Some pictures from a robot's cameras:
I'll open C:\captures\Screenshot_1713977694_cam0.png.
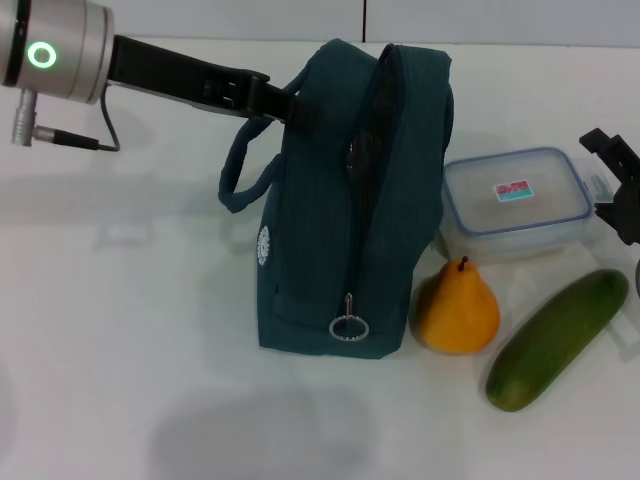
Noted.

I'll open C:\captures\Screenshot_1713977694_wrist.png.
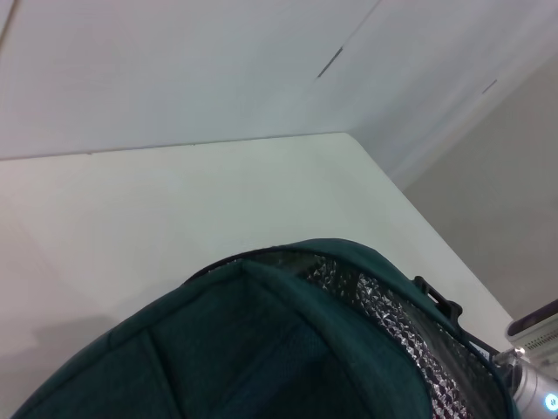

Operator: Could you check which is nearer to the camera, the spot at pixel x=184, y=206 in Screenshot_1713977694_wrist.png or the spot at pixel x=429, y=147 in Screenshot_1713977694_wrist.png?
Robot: the spot at pixel x=184, y=206 in Screenshot_1713977694_wrist.png
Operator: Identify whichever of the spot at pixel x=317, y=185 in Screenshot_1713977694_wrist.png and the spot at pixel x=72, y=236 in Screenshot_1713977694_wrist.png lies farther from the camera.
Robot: the spot at pixel x=317, y=185 in Screenshot_1713977694_wrist.png
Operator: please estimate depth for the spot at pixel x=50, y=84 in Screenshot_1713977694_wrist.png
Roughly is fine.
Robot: 376 mm
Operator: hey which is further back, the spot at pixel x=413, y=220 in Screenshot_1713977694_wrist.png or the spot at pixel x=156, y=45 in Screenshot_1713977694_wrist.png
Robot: the spot at pixel x=413, y=220 in Screenshot_1713977694_wrist.png
